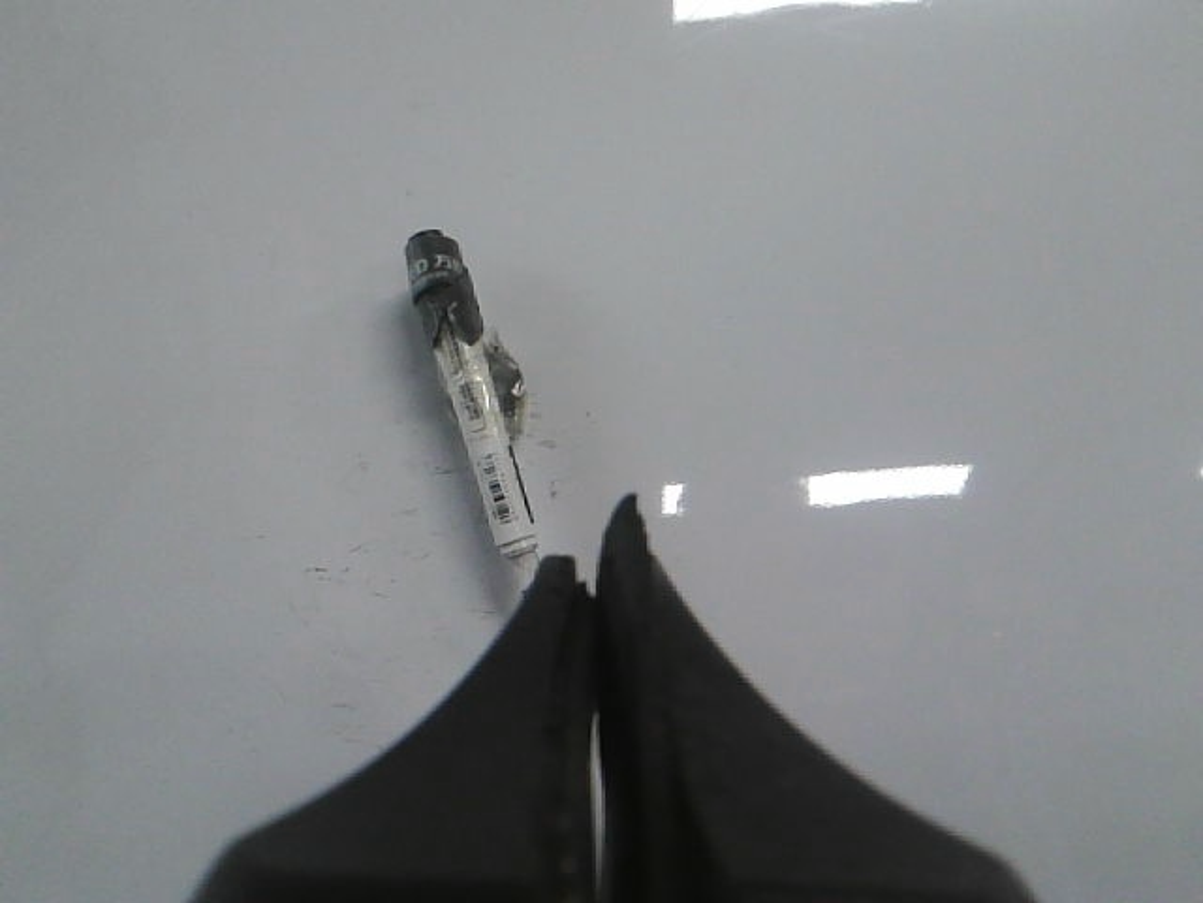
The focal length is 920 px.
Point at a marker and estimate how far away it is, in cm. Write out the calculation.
Pixel: (480, 424)
Opposite edges: (430, 230), (538, 547)
Apparent span = √((538 - 430)² + (547 - 230)²) = 335 px
Actual span ≈ 11.7 cm
Depth = focal length × actual span / apparent span = 920 × 11.7 / 335 = 32.1 cm
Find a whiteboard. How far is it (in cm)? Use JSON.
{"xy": [940, 283], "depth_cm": 34.4}
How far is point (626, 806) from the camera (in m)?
0.087
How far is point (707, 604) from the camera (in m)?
0.326
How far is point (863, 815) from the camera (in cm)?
6.5
